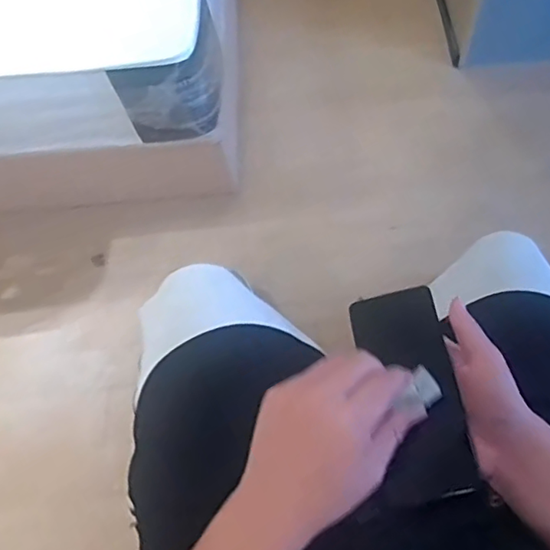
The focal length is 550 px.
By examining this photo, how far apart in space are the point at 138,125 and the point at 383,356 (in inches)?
31.90

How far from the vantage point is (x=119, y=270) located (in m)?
1.418

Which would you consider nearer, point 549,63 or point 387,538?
point 387,538

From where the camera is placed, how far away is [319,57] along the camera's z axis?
1703 millimetres

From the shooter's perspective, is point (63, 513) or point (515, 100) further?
point (515, 100)

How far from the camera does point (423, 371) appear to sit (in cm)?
43.2

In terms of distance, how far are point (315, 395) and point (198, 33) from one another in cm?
81.3

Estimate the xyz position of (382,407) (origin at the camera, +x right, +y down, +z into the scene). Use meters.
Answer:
(0.076, 0.088, 0.394)

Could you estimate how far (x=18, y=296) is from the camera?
1429 millimetres

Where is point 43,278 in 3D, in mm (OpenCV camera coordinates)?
(-539, -6, 1444)

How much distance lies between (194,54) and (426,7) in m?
0.969

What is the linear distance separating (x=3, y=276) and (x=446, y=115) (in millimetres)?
1239

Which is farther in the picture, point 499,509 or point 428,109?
point 428,109

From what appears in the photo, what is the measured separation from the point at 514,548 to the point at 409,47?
151.0 centimetres

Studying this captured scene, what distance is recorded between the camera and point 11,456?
128.7 centimetres

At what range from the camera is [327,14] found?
5.519 feet

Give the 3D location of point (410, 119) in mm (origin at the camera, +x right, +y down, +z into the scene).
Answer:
(424, -485, 1633)

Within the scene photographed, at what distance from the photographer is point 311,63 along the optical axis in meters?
1.712

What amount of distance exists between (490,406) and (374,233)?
41.78 inches

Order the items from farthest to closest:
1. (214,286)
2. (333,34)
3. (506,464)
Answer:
(333,34)
(214,286)
(506,464)

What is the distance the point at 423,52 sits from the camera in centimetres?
159.0

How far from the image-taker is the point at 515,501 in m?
0.439

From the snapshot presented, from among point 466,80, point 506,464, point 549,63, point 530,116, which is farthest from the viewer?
point 466,80
